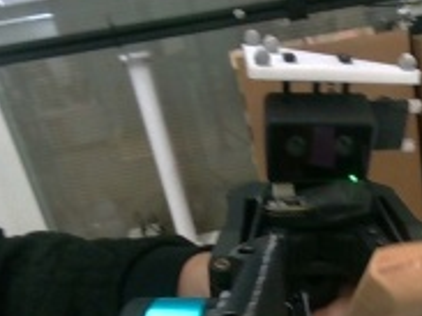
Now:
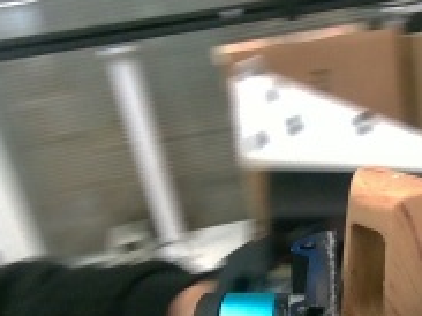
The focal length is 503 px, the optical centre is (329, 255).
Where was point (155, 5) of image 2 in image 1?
[172, 11]
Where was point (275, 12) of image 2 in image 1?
[284, 11]
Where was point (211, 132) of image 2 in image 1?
[225, 135]
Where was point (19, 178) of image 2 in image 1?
[39, 181]
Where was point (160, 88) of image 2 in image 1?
[176, 92]
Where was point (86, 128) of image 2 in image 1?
[104, 131]
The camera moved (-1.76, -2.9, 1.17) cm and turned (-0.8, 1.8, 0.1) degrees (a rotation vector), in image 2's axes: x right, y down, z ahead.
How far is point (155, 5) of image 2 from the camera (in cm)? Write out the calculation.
Same point in image 1: (172, 11)
Lens distortion: small
With the camera's turn undone = (172, 11) rotated by (0.8, -1.8, -0.1) degrees = (153, 0)
Disparity in y = 0 − 5 = -5 px, too small to triangulate
Depth ≈ 218.6 cm
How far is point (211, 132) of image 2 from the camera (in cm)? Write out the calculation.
Same point in image 1: (225, 135)
Lens distortion: small
With the camera's turn undone = (225, 135) rotated by (0.8, -1.8, -0.1) degrees = (208, 127)
Disparity in y = 127 − 132 = -5 px, too small to triangulate
Depth ≈ 242.0 cm
